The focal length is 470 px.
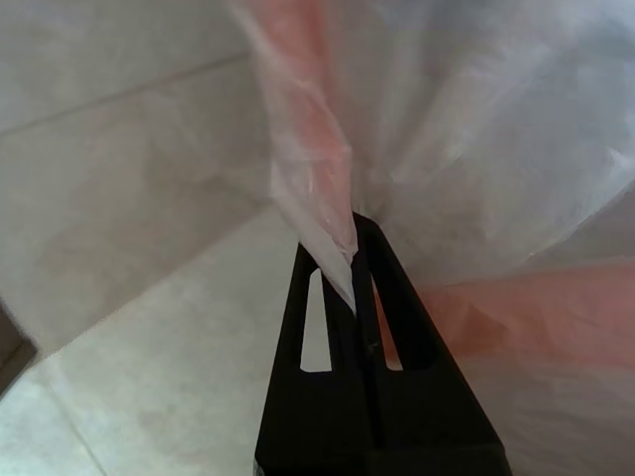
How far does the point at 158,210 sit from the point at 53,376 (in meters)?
0.212

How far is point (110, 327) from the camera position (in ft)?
1.380

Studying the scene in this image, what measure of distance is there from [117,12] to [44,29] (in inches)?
2.17

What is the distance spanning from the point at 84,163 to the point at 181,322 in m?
0.158

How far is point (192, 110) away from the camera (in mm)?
342

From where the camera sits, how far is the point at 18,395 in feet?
1.456

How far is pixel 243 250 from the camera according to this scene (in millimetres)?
388

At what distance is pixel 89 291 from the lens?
1.333 ft

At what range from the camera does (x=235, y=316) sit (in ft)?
1.360

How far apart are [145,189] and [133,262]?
0.225 feet

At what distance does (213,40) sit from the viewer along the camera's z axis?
0.324 metres

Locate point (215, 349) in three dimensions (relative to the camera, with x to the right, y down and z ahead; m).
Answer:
(-0.097, 0.104, 0.428)

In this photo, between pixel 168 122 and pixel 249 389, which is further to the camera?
pixel 249 389

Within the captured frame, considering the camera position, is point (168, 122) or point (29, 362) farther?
point (29, 362)

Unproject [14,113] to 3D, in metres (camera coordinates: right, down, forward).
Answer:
(-0.231, -0.095, 0.344)

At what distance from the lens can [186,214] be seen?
1.233ft

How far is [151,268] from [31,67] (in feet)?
0.578

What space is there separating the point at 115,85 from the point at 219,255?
0.498 ft

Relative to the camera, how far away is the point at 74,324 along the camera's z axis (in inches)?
16.54

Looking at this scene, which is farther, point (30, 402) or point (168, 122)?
point (30, 402)

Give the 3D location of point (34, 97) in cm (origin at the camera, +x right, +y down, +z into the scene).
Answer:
(-21.3, -10.5, 34.0)
